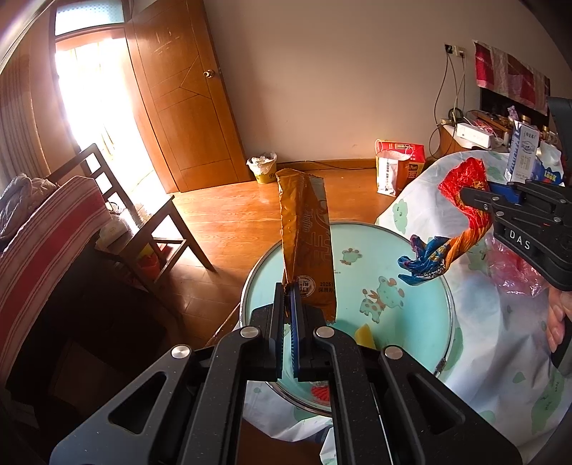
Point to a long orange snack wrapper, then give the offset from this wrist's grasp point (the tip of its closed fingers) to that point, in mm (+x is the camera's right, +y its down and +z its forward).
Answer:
(305,232), offset (15, -37, 35)

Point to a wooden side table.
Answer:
(157, 232)

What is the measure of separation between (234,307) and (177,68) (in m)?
1.72

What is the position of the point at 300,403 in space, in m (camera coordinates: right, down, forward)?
(0.011, 0.126, 0.131)

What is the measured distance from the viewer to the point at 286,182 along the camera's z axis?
19.4 centimetres

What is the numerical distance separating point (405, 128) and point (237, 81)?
131.0cm

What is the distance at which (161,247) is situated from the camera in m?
1.22

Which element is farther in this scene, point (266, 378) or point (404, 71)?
point (404, 71)

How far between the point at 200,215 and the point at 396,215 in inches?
59.36

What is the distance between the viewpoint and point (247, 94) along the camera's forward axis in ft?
4.60

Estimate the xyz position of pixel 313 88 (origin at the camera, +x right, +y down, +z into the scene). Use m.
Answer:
(0.191, -1.038, 1.308)

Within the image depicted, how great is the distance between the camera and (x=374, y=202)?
1.29 meters

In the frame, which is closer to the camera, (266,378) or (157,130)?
(266,378)

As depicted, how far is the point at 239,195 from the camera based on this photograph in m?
1.67

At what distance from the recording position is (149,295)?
89.4cm

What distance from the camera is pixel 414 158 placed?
3.982 ft

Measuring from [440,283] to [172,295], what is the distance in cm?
118.4

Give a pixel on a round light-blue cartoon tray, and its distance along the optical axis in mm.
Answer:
[406,250], 241 mm

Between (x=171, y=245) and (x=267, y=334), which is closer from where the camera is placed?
(x=267, y=334)

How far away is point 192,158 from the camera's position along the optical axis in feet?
5.67
